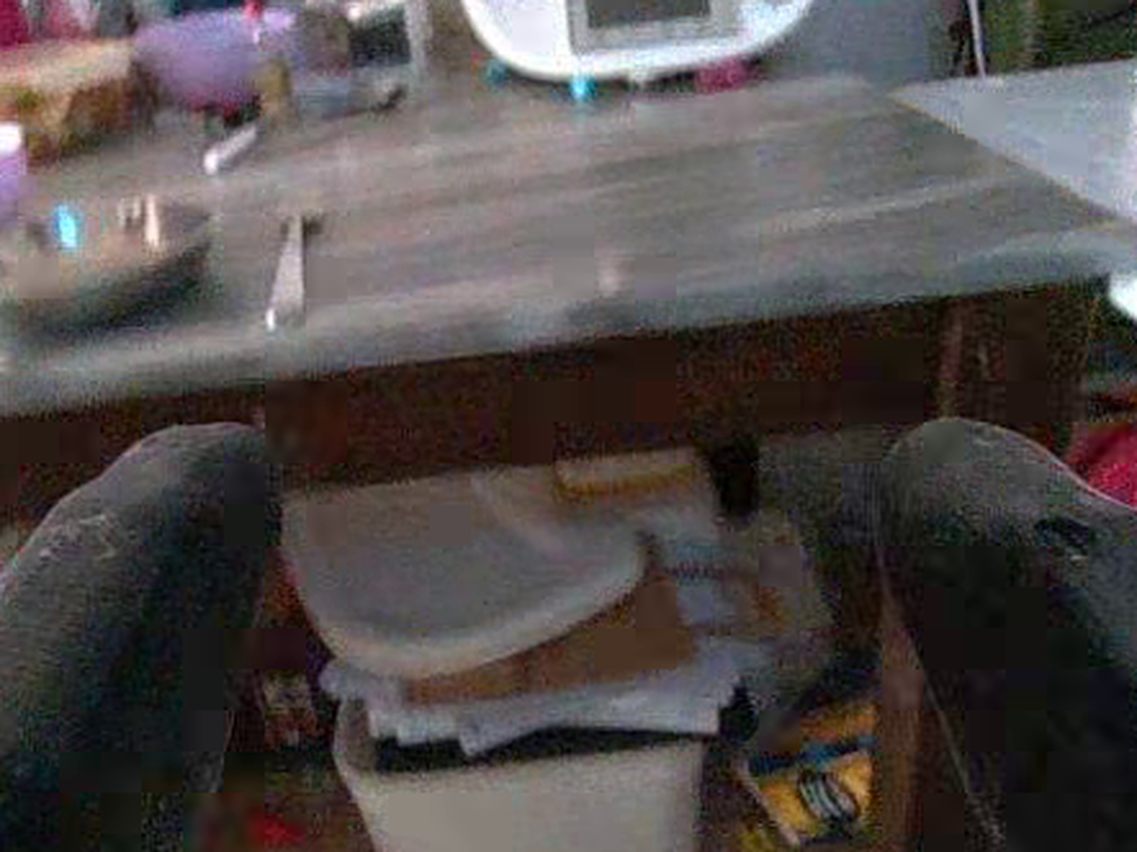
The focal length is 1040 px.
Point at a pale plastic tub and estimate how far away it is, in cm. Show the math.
Pixel: (600, 827)
Edges: (358, 805), (696, 843)
Apparent span = sqrt((696 - 358)**2 + (843 - 805)**2) = 340 px
Physical span ~ 30.5 cm
Distance = focal length * physical span / apparent span = 1040 * 30.5 / 340 = 93.3 cm
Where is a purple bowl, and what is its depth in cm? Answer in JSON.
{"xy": [199, 60], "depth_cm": 83.3}
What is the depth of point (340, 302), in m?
0.452
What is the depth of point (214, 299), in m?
0.473
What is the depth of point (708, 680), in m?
0.870
